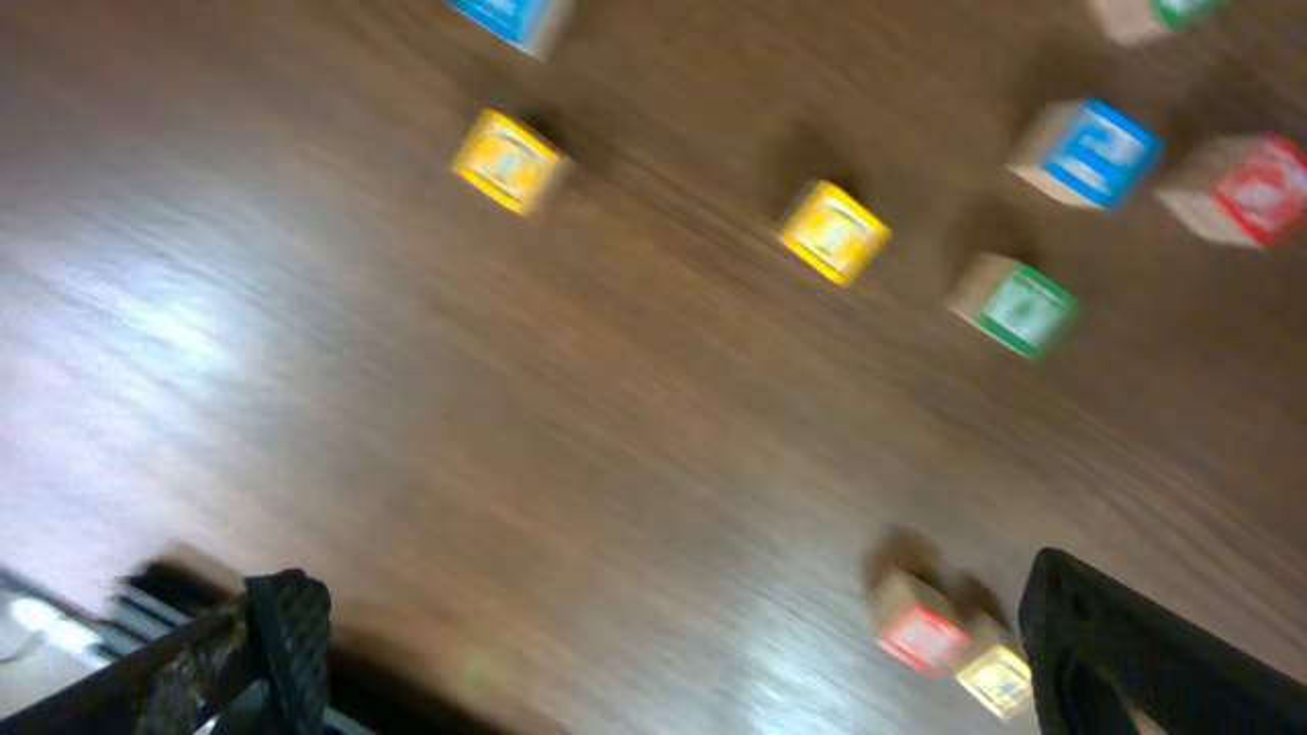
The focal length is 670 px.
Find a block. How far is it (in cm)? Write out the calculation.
Position in the image: (1232, 192)
Endpoints: (1232, 137), (1232, 243)
Size in the image = 243 - 137 = 106 px
True size ~ 4.3 cm
Depth = focal length * true size / size in the image = 670 * 4.3 / 106 = 27.2 cm
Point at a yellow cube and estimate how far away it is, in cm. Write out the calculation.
Position in the image: (511, 164)
Endpoints: (488, 196), (531, 131)
Size in the image = sqrt((531 - 488)**2 + (196 - 131)**2) = 78 px
True size ~ 3.2 cm
Depth = focal length * true size / size in the image = 670 * 3.2 / 78 = 27.5 cm
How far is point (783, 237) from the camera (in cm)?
30.2
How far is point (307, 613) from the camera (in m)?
0.084
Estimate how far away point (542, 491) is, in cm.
34.9
